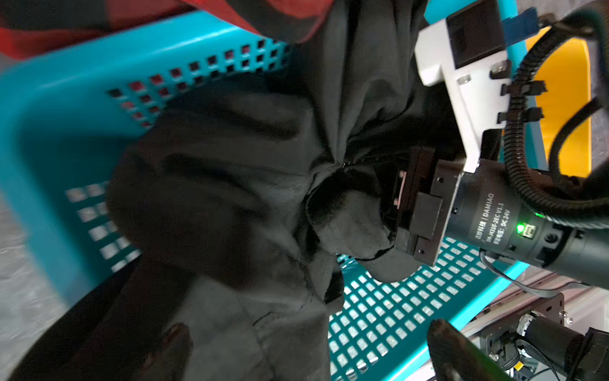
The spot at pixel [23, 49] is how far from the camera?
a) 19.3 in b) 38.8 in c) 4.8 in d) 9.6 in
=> c) 4.8 in
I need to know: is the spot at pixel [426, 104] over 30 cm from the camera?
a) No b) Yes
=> a) No
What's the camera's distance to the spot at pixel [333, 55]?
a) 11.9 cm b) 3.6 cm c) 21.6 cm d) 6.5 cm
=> a) 11.9 cm
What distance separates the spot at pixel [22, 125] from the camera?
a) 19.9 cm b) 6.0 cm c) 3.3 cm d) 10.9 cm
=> d) 10.9 cm
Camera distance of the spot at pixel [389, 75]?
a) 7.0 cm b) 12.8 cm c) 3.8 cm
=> b) 12.8 cm
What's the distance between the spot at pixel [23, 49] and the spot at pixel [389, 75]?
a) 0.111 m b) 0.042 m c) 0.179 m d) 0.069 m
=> c) 0.179 m
